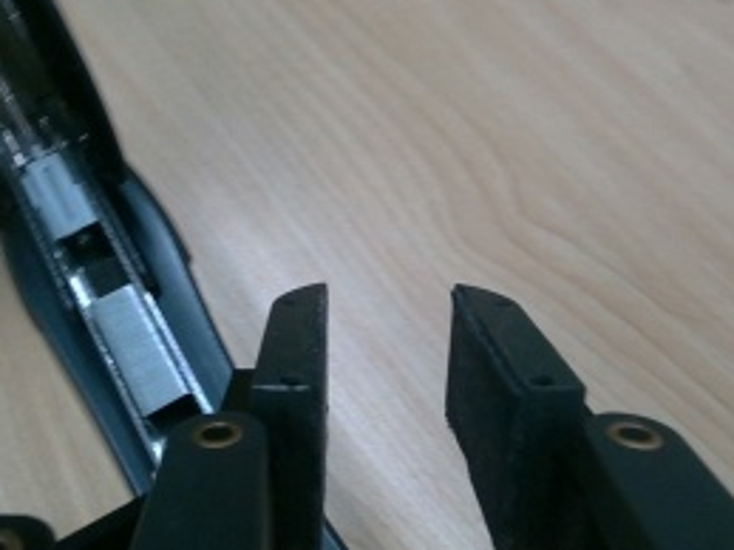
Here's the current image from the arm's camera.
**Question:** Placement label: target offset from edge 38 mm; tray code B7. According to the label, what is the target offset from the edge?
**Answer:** 38 mm

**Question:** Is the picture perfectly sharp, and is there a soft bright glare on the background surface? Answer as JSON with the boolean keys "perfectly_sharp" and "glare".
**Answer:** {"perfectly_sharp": false, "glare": true}

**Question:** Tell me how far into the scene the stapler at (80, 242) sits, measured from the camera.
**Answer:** 166 mm

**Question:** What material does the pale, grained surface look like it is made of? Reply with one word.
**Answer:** Wood

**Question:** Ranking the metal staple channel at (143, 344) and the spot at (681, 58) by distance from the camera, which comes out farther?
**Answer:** The spot at (681, 58)

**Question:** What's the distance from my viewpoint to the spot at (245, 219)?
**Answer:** 219 mm

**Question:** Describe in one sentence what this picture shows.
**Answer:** Two black gripper fingers are held over a light wood-grain tabletop, with an open dark stapler showing its silver metal insides on the left.

